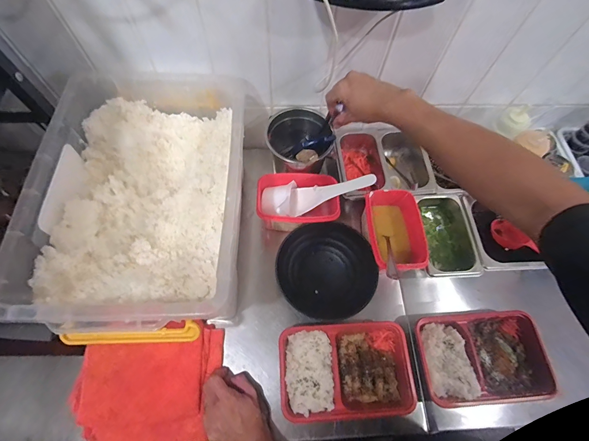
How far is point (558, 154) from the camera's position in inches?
27.09

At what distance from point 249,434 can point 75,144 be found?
1.768ft

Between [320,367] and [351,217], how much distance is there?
13.10 inches

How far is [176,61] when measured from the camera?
0.51 metres

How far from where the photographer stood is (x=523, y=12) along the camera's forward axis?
48.5cm

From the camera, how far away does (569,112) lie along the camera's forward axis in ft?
2.22

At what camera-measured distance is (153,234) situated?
51.5cm

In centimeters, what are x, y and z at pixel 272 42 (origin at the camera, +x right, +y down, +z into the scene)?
(-3.6, -29.6, 49.9)

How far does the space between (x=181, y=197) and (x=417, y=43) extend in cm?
48.1

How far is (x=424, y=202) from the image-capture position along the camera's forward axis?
636 mm

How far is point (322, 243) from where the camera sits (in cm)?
60.2

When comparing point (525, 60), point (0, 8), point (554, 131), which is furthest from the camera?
point (554, 131)

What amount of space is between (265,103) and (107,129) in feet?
0.96

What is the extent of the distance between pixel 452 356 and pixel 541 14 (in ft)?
1.91

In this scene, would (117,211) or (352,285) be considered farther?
(352,285)

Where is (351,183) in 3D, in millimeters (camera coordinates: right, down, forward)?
(110, -72, 578)

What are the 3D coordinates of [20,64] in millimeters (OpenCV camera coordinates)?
(-467, -267, 514)

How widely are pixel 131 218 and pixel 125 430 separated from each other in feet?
1.12

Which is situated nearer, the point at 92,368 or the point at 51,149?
the point at 51,149

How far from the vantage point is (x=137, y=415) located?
49.1 centimetres

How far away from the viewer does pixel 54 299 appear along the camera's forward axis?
15.67 inches

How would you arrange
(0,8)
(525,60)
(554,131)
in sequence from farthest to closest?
(554,131) → (525,60) → (0,8)

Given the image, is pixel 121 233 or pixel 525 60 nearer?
pixel 121 233
